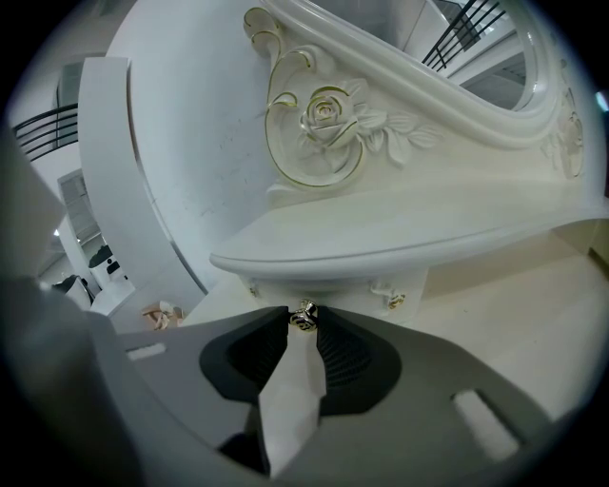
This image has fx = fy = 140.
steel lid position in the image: Not found.
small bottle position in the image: Small bottle not found.
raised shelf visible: YES.
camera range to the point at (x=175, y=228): 482 mm.
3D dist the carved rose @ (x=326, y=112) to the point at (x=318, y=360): 249 mm.
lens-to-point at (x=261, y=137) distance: 221 mm.
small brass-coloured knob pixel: (x=304, y=315)
